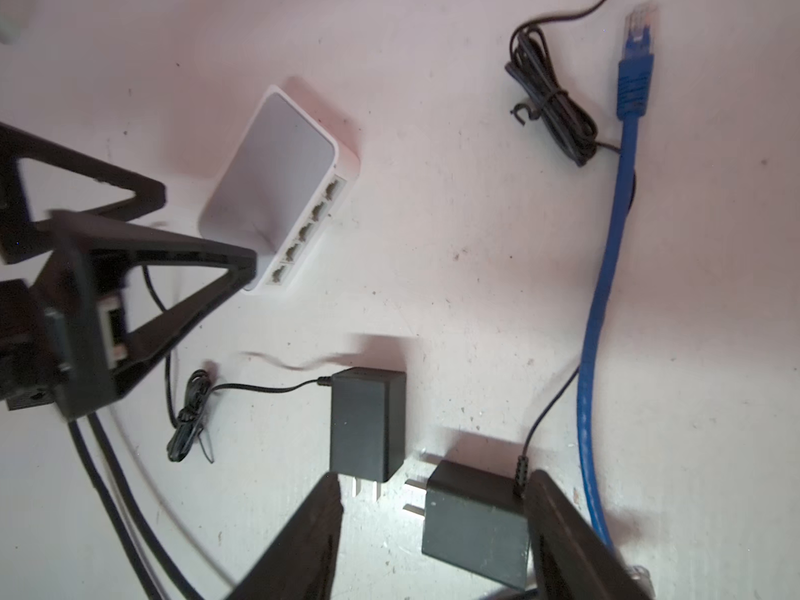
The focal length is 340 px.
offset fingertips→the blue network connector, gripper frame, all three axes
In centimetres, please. Right by 9.2 cm, up by 10.7 cm and forward by 10.9 cm.
